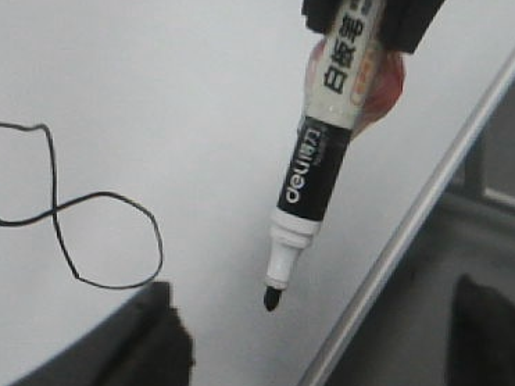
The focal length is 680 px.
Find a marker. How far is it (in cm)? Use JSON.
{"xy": [346, 67], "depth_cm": 17.9}
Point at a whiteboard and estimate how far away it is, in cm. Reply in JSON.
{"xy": [133, 25], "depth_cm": 38.9}
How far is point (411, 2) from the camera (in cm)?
17.1
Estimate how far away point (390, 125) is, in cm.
51.3
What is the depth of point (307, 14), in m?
0.18
